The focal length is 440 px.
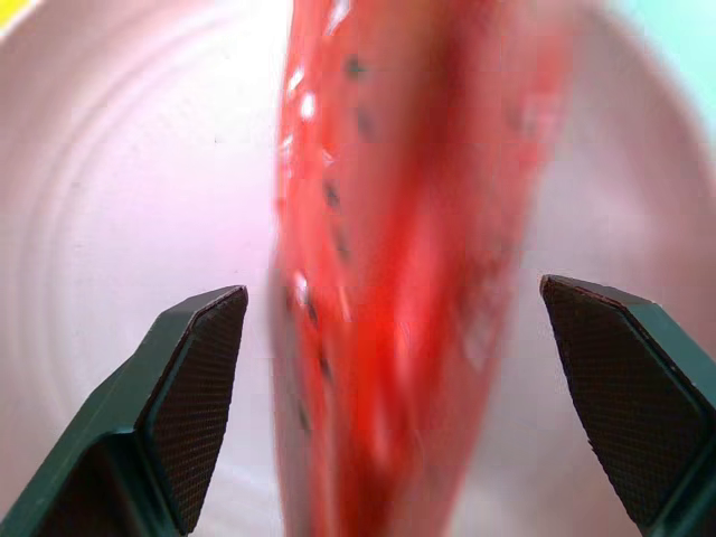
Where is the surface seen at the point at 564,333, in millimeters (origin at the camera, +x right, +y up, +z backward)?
(46, -15, -95)

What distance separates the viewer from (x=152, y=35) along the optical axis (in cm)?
12.4

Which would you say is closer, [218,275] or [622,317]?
[622,317]

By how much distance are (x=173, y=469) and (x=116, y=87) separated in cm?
10.6

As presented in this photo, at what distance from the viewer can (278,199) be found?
0.404 ft

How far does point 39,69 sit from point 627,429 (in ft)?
0.503

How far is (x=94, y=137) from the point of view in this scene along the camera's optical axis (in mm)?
121

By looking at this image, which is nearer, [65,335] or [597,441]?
[597,441]

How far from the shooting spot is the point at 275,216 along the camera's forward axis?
12.3 cm

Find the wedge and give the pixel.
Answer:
[392,281]

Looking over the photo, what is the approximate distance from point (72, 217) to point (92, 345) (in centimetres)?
3.5

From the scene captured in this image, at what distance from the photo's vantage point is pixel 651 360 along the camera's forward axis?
6.7 cm

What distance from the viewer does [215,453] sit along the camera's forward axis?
81mm

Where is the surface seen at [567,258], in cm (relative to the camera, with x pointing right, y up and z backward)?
(5.6, 0.2, -11.5)

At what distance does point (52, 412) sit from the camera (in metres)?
0.111

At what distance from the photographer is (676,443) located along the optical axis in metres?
0.063

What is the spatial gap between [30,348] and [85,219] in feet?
0.117
